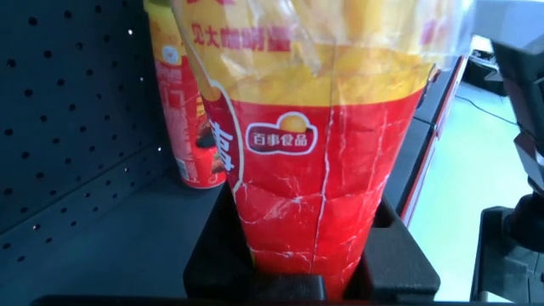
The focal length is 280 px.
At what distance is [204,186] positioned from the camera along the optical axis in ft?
1.14

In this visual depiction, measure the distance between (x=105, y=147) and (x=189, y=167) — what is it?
88mm

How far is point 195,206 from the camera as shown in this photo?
0.35 m

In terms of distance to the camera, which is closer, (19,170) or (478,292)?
(19,170)

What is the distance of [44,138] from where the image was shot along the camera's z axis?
0.776ft

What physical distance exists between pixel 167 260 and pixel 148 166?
122 millimetres

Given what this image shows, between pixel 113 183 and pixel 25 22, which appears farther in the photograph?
pixel 113 183

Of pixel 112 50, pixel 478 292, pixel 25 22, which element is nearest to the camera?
pixel 25 22

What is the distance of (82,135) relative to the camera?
0.26 meters

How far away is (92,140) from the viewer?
0.27 metres

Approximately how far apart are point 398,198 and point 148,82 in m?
0.37

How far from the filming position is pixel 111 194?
0.32 metres

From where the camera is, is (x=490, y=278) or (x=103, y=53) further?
(x=490, y=278)

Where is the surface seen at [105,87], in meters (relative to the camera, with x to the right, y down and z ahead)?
(-0.158, -0.065, 0.263)

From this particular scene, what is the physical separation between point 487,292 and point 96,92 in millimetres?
604

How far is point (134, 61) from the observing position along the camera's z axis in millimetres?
276

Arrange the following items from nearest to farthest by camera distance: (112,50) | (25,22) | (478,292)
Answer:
(25,22) < (112,50) < (478,292)

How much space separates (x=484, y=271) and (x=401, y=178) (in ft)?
0.73

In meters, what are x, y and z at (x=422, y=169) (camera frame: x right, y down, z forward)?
(0.246, 0.021, 0.454)

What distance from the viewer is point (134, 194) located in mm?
342

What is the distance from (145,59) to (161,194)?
0.16m

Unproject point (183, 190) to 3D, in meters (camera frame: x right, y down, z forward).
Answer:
(-0.115, 0.044, 0.360)

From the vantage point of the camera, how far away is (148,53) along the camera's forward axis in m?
0.28
